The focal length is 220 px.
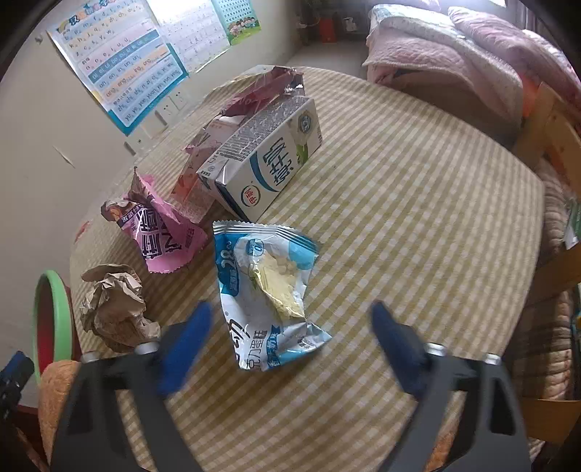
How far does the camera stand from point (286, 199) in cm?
18.1

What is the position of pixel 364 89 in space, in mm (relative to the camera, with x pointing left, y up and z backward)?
(-96, 204, -229)

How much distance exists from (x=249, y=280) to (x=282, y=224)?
0.062m

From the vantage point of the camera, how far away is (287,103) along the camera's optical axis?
0.160 meters

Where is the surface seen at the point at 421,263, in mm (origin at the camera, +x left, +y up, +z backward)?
(-89, -13, -133)

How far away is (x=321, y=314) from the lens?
5.39 inches

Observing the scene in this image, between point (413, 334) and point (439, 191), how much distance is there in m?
0.132

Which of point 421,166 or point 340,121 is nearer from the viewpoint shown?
point 421,166

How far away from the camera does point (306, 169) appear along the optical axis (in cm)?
19.0

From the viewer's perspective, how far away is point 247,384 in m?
0.126

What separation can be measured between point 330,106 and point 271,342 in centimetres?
25.1

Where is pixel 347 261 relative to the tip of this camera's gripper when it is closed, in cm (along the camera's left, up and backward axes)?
(-3.7, 2.5, -1.8)

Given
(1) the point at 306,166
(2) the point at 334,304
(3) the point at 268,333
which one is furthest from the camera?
(1) the point at 306,166

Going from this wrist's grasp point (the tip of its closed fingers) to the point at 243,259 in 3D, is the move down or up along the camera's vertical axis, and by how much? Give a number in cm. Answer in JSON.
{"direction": "up", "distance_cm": 2.8}

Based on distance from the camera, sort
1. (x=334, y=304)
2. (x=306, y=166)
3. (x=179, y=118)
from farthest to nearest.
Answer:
(x=179, y=118) → (x=306, y=166) → (x=334, y=304)

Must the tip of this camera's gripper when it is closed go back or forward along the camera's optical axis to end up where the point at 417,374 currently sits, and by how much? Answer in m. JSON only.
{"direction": "back", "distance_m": 0.068}

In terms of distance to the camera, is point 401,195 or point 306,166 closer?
point 401,195

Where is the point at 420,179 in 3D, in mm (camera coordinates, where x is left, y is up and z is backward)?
(-109, 55, -160)

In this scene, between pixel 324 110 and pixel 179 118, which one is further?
pixel 179 118

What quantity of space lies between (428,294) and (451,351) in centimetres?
4.3

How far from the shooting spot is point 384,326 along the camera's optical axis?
3.52 inches

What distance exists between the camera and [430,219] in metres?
0.144

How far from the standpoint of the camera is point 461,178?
0.150 metres

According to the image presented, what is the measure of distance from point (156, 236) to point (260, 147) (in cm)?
10.9

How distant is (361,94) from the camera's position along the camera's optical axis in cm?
22.7

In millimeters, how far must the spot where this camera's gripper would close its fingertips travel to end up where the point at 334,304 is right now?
28
